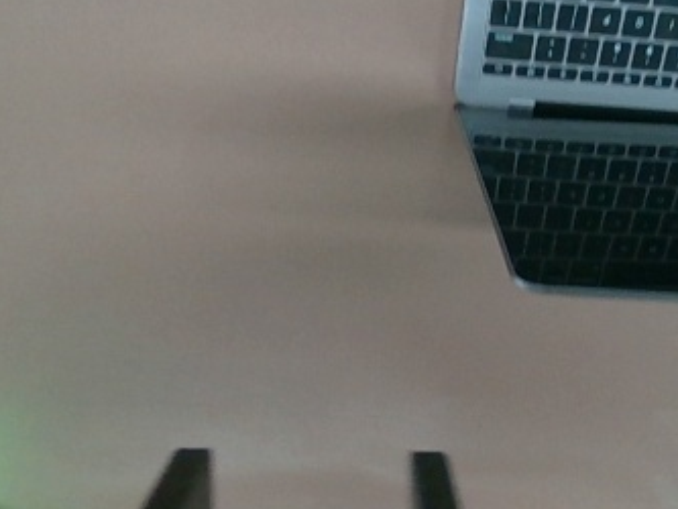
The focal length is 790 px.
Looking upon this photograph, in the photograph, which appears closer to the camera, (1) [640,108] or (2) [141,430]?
(1) [640,108]

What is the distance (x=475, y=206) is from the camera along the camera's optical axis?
49.1 cm

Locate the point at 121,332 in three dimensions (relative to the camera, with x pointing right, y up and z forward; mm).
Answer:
(-145, -52, 535)

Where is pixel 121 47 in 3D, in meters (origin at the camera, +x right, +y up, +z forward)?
(-0.125, 0.119, 0.447)

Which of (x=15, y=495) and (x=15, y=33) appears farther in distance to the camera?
(x=15, y=495)

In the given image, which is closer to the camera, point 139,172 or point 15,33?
point 15,33

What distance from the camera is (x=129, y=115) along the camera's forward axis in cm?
46.6

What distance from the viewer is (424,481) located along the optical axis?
15.0 centimetres

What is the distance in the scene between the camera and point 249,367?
0.55 metres

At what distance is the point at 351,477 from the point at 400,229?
0.666ft

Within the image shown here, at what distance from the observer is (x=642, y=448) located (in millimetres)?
575

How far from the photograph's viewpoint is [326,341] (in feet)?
1.76

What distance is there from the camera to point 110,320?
531mm

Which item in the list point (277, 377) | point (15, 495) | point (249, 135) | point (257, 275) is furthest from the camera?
point (15, 495)

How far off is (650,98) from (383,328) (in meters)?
0.22

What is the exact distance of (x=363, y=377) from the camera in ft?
1.80

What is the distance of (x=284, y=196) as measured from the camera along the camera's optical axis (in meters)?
0.49

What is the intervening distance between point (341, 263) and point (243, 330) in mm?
82

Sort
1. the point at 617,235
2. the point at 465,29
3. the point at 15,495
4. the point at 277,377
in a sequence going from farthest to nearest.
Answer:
the point at 15,495 > the point at 277,377 > the point at 465,29 > the point at 617,235

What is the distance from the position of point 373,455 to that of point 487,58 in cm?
29.7

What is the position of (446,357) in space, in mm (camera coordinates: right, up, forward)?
(73, -69, 540)

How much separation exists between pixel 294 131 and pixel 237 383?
18.8 centimetres

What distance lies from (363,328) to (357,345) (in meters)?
0.01
